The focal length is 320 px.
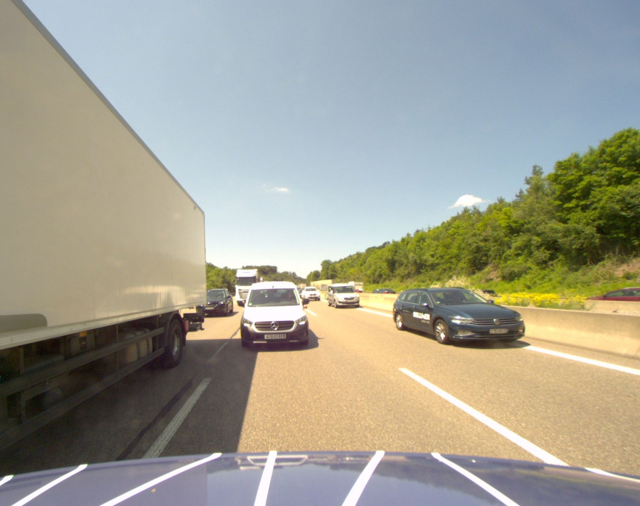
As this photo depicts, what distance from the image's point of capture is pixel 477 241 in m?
59.5

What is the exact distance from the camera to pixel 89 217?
3.22 meters

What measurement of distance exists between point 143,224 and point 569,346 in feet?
30.7

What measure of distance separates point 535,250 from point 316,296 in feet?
106

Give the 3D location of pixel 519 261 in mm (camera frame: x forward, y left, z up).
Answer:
(49812, -27429, -1714)

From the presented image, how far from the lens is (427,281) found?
254ft

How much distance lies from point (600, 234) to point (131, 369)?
53114 millimetres

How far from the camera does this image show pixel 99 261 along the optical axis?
330 centimetres

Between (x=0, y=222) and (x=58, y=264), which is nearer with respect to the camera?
(x=0, y=222)

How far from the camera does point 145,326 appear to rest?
4.41m

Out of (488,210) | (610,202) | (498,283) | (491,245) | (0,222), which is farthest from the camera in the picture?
(488,210)

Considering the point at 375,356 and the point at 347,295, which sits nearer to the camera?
the point at 375,356

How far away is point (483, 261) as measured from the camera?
61665 millimetres

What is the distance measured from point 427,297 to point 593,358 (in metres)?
3.82

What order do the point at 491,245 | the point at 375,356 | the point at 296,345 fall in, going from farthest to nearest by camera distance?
the point at 491,245 > the point at 296,345 > the point at 375,356

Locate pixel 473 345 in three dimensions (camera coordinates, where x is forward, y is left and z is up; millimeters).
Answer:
(8776, -3936, -2504)

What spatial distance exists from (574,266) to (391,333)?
4036cm

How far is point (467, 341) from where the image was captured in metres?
9.04

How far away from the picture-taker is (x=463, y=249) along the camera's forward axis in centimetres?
6597

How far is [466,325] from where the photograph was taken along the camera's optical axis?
8.42 metres

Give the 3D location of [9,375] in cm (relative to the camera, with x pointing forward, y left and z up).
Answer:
(250, 297, -116)

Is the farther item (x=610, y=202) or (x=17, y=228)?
(x=610, y=202)

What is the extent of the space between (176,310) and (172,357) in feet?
3.38
